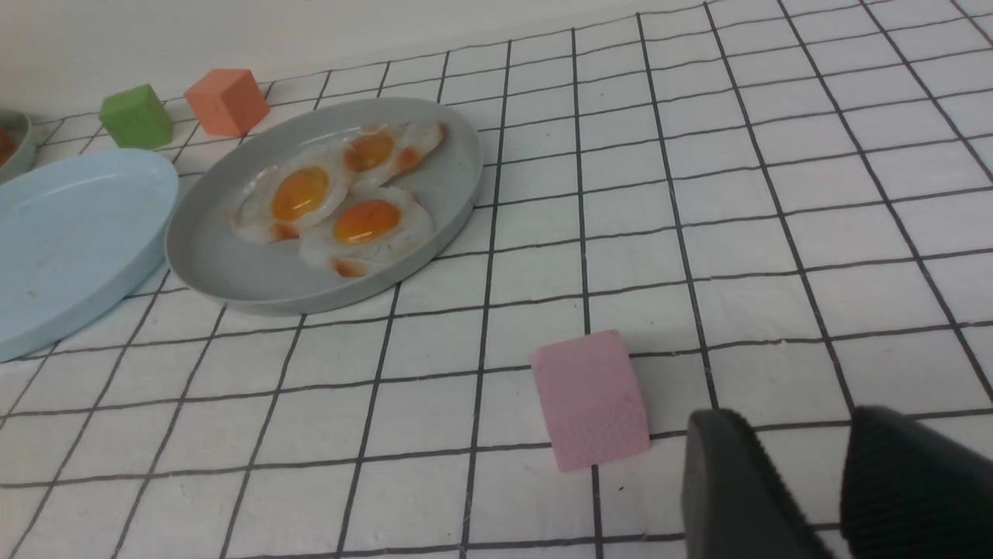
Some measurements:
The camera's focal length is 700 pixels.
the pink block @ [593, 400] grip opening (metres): 0.036
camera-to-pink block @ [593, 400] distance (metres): 0.247
